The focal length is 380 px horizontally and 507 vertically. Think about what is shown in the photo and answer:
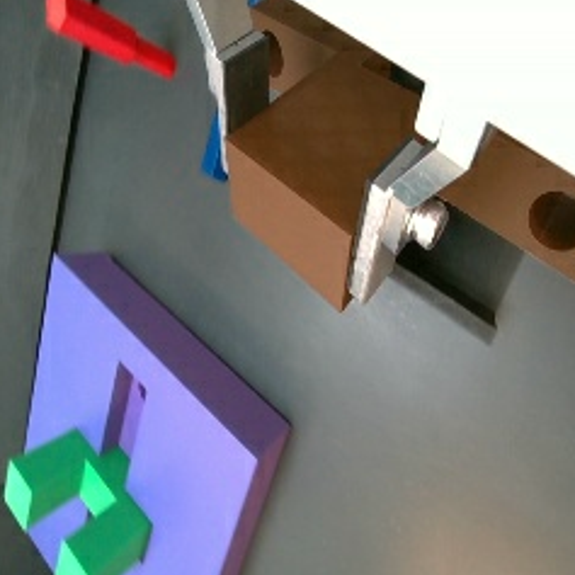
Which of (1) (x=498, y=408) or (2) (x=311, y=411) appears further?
(2) (x=311, y=411)

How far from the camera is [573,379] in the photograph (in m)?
0.212

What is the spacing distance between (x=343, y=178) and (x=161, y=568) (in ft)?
0.912

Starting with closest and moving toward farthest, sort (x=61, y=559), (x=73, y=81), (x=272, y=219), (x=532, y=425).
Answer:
(x=272, y=219) < (x=532, y=425) < (x=61, y=559) < (x=73, y=81)

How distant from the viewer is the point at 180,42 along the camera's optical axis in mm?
315

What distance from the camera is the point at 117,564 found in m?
0.278

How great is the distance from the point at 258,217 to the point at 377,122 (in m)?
0.060

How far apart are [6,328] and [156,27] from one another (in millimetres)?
301

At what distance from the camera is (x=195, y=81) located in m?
0.312

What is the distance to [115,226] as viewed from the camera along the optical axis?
0.368 m

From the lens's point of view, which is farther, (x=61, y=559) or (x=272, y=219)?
(x=61, y=559)

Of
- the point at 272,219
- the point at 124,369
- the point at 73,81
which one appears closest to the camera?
the point at 272,219

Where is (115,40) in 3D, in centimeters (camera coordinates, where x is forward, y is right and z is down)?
(26.1, -12.1, -13.1)

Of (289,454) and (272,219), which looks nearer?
(272,219)

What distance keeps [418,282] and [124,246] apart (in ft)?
0.922

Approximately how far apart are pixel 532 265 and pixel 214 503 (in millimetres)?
232

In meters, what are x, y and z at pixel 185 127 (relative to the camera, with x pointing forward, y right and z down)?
(0.320, -0.087, -0.102)

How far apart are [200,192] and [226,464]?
0.542 ft

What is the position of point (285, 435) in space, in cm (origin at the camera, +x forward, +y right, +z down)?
(28.4, -0.2, 8.3)

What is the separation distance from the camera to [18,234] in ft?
1.277

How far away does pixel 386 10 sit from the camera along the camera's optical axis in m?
0.072

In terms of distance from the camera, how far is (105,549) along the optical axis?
0.880ft

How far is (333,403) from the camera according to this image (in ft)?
0.913
